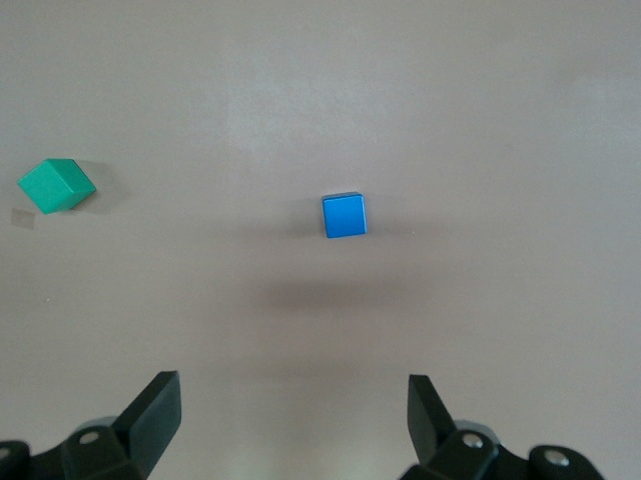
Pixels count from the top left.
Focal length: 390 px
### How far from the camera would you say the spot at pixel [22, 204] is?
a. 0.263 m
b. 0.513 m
b

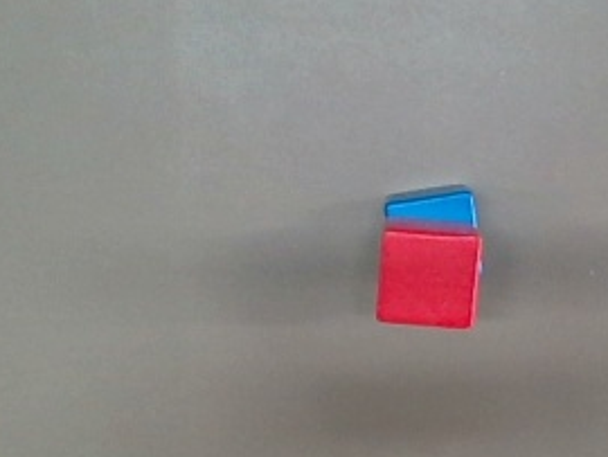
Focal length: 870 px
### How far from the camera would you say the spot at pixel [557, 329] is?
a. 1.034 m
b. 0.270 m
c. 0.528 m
c

